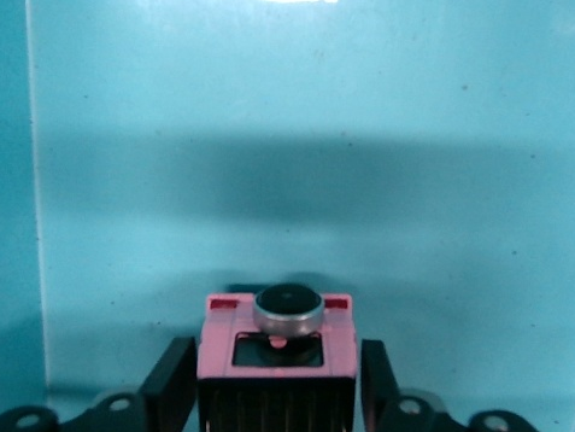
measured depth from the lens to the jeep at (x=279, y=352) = 134 mm.
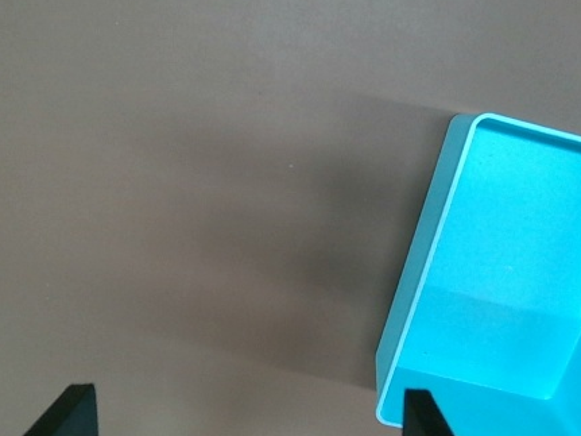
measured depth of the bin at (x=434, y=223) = 481 mm.
